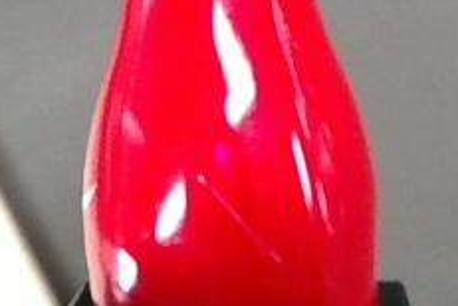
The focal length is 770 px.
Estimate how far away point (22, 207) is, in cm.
38.9
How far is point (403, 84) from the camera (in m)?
0.382
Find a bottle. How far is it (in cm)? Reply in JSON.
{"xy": [227, 165], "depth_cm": 10.5}
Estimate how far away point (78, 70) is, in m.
0.381
